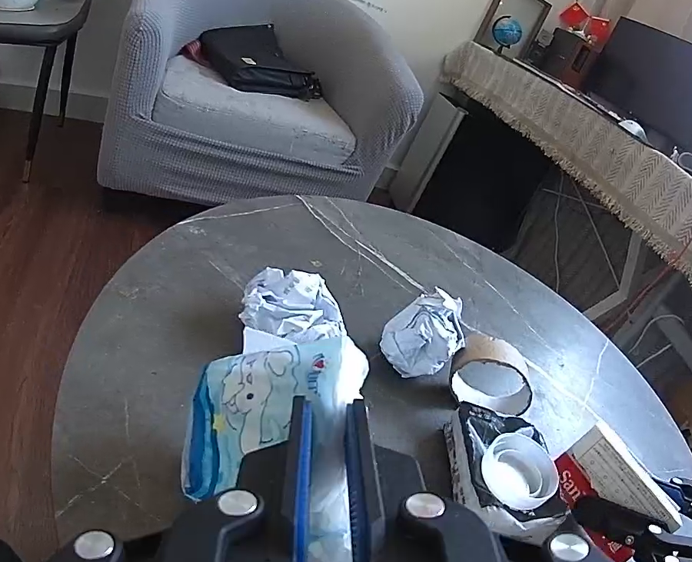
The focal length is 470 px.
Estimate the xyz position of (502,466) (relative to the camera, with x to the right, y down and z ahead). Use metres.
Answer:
(0.075, 0.087, 0.202)

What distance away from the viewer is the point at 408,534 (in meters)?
0.074

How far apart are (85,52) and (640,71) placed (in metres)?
1.877

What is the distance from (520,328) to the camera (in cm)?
37.4

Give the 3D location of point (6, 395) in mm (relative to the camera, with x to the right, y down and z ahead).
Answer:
(-562, 188, 620)

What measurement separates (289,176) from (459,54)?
94.6cm

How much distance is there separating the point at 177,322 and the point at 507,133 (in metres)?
1.547

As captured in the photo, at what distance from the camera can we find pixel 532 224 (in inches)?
68.47

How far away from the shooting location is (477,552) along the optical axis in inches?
2.55

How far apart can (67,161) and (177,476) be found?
1.339m

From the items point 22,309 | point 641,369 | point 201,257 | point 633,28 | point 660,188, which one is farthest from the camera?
point 633,28

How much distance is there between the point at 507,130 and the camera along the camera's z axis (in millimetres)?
1527

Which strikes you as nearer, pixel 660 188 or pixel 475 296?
pixel 475 296

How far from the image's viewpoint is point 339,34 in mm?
1206

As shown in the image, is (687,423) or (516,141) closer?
(687,423)

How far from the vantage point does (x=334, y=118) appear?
3.760ft

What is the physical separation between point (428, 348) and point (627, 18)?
183.3 centimetres

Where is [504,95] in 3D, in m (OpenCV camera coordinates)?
(0.501, -0.584, 1.353)

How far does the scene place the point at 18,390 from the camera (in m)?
0.639

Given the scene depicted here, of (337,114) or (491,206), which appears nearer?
(337,114)

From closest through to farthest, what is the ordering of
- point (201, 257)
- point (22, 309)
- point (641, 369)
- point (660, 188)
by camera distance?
point (201, 257) → point (22, 309) → point (660, 188) → point (641, 369)

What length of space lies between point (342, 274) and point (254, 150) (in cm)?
77.5

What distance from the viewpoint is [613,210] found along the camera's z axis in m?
0.960
